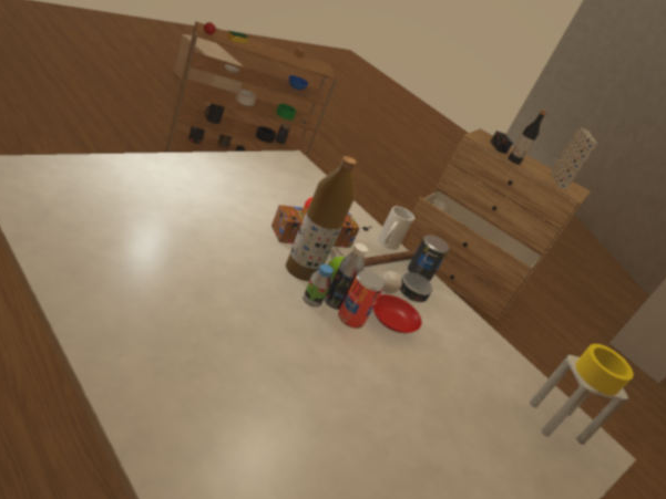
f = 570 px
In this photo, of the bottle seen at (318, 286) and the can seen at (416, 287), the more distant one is the can.
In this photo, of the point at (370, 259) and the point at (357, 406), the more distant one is the point at (370, 259).
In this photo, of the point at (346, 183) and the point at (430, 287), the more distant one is the point at (430, 287).
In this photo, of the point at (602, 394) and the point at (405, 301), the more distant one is the point at (405, 301).
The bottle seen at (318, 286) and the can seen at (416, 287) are 0.31 metres apart.
